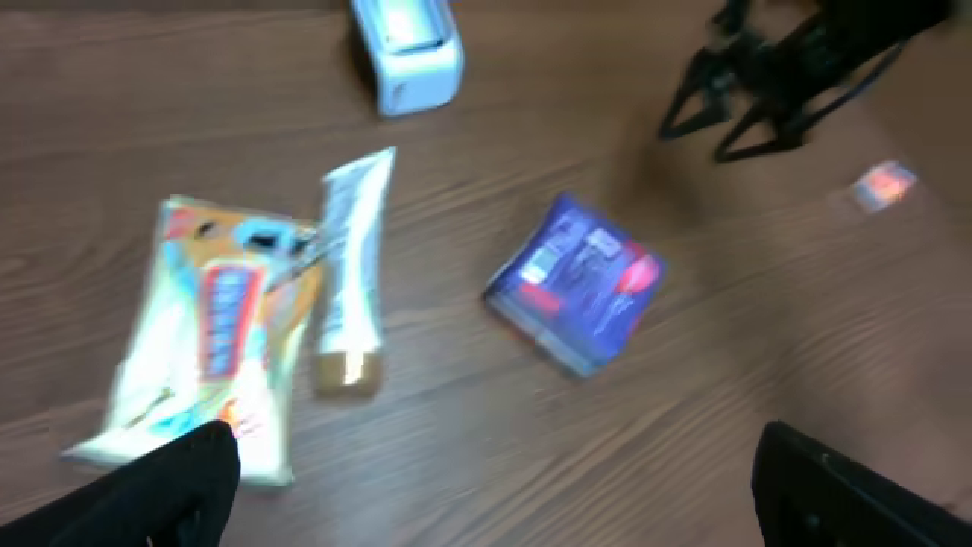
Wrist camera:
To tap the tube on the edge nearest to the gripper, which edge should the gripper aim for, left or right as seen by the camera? right
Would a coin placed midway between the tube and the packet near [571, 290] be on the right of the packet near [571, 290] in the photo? no
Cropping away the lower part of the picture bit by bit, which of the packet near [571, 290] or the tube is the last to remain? the tube
